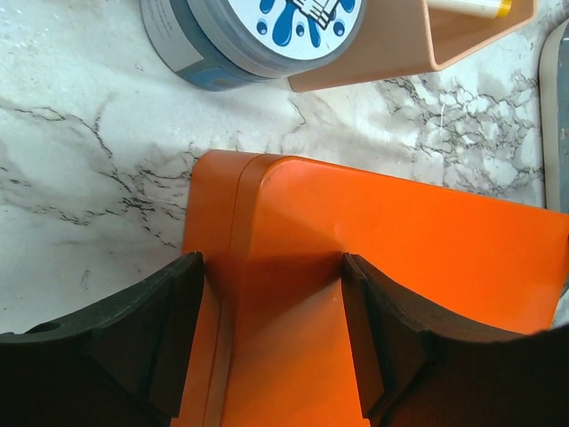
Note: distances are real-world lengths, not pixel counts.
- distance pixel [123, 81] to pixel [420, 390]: 16 centimetres
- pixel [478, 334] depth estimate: 6 centimetres
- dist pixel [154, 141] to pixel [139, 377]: 11 centimetres
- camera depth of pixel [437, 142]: 28 centimetres
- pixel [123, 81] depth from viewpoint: 15 centimetres
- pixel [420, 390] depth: 7 centimetres
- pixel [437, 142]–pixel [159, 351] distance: 26 centimetres
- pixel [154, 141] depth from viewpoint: 16 centimetres
